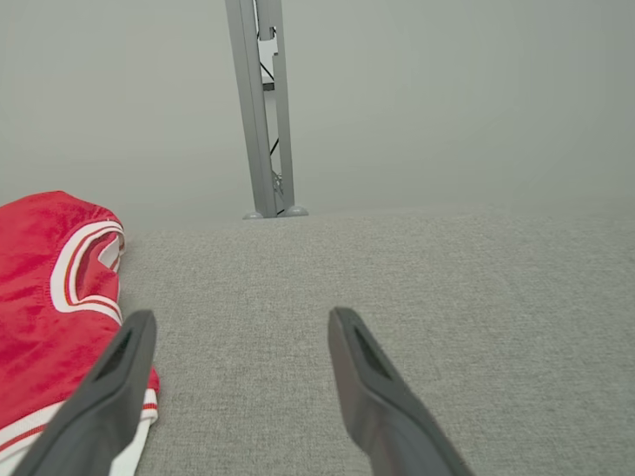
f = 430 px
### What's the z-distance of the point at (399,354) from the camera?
24.0 cm

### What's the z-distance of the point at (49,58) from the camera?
55.4 cm

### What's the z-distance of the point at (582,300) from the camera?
28.3 cm

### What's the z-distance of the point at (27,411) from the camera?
18.4 cm

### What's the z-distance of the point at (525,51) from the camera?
60.6 cm

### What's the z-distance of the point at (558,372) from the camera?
23.2 cm

